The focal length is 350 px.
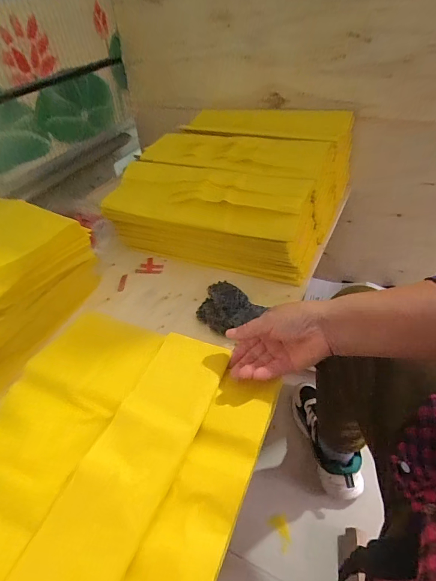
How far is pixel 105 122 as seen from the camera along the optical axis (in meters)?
0.990

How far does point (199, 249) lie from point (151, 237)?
0.347 ft

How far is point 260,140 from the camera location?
701 millimetres

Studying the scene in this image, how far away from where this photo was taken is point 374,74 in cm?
73.9

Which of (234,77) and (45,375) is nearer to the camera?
(45,375)

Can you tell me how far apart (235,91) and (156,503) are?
39.87 inches

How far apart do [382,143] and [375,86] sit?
0.116 metres

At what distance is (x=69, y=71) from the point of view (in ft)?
2.652

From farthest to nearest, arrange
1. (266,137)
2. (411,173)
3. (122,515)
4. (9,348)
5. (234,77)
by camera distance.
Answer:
(234,77) > (411,173) > (266,137) > (9,348) > (122,515)

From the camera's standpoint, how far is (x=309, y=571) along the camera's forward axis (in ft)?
2.136

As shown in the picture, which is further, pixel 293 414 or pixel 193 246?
pixel 293 414

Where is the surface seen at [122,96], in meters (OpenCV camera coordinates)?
(-0.273, -0.556, 1.010)

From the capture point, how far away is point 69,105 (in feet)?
2.743

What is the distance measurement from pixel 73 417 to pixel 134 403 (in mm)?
66

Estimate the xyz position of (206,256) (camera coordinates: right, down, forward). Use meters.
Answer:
(-0.022, -0.063, 0.649)

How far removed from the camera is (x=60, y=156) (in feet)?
2.734

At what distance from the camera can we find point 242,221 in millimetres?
553

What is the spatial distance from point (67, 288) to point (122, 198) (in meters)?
0.187

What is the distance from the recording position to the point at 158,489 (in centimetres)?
31.9

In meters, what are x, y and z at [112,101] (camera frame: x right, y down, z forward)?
(-0.283, -0.508, 0.944)

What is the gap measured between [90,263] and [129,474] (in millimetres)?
398

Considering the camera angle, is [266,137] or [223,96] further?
[223,96]

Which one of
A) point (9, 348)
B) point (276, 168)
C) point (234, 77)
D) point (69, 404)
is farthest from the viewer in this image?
point (234, 77)
